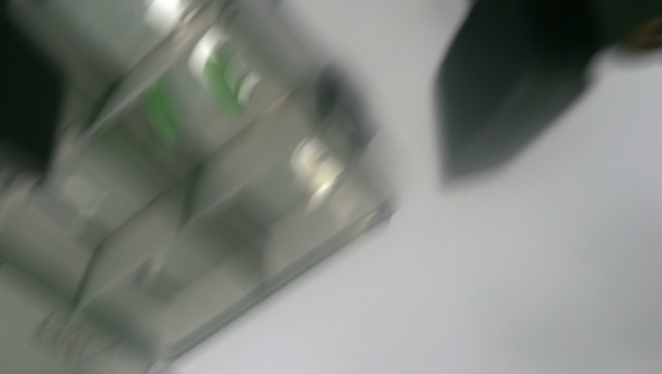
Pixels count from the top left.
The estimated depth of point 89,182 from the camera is 0.207m.
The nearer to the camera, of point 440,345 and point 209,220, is point 209,220.
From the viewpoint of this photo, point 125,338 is 0.216m away.
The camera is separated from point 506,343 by 0.312m.
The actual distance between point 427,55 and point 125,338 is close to 0.181m.
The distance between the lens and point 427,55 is 0.208m.
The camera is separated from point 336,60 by 0.202m.
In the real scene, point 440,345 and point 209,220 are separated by 0.175m, point to point.
